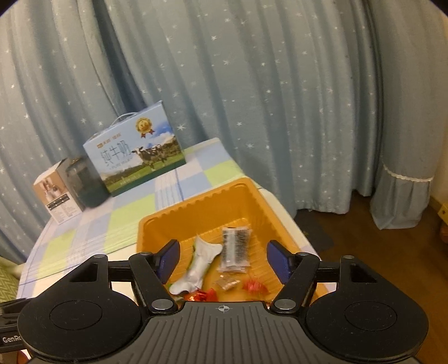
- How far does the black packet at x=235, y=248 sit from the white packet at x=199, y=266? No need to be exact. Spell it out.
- Six centimetres
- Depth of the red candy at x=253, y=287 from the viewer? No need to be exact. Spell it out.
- Twenty-six centimetres
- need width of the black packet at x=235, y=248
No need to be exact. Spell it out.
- Four centimetres
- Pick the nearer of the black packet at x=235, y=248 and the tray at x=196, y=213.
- The black packet
